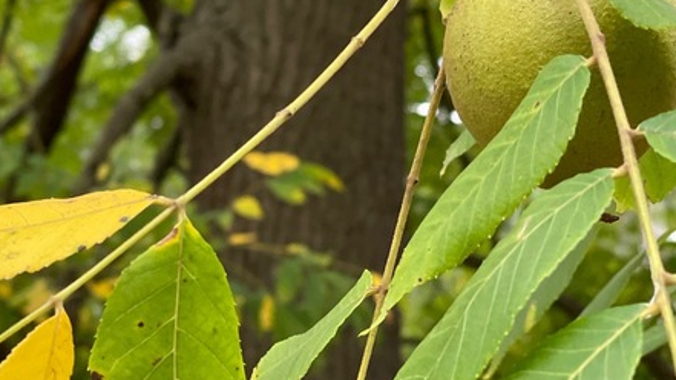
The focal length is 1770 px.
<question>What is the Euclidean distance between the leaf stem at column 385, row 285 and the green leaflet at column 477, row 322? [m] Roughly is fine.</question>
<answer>0.07 m</answer>
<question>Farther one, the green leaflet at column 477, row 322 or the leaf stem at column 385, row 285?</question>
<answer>the leaf stem</answer>
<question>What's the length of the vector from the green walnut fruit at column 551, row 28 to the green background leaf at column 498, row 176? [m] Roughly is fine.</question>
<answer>0.06 m</answer>
